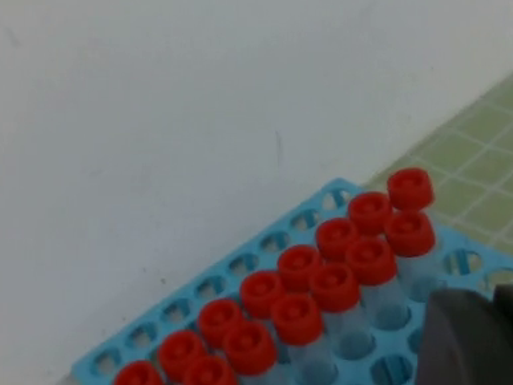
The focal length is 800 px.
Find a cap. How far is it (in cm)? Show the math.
Position in the image: (298, 321)
Endpoints: (285, 298), (308, 343)
Apparent size = √((308 − 285)² + (343 − 298)²) = 51 px
Real size ≈ 2.9 cm
Distance = focal length × real size / apparent size = 800 × 2.9 / 51 = 45.5 cm
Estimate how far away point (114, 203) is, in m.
0.57
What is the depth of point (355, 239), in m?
0.50
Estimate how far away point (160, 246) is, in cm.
60.7
